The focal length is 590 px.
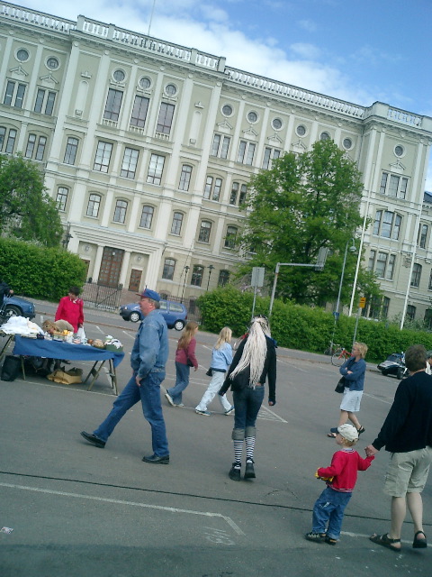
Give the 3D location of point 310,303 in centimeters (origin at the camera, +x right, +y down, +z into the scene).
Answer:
(762, 120, 4747)

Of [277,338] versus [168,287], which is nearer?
[277,338]

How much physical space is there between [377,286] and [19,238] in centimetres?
2831

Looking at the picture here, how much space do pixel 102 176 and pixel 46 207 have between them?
1024 cm

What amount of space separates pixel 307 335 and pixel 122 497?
33297 millimetres

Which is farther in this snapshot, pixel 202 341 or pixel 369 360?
pixel 369 360

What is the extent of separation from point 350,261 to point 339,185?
6.17 metres

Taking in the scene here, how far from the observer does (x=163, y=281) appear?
170 feet

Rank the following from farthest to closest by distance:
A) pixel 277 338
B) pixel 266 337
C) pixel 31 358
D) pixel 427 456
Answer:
pixel 277 338 → pixel 31 358 → pixel 266 337 → pixel 427 456

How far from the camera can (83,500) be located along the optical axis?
17.9 feet

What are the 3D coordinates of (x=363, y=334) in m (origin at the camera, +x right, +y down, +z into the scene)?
(10.18, 3.21, 40.56)

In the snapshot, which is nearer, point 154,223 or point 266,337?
point 266,337

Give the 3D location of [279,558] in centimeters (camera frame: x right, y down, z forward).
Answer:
(54, 227, 495)

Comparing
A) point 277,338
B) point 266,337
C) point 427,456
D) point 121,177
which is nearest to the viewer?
point 427,456

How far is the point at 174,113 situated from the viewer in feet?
167

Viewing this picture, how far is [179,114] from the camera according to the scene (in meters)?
50.8

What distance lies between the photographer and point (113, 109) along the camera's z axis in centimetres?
4984

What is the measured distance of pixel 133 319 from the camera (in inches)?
1348

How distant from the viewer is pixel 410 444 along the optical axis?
18.9 feet

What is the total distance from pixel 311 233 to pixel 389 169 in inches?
649

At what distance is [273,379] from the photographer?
769 cm

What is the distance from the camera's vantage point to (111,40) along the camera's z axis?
161 feet

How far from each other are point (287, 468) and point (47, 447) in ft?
11.0
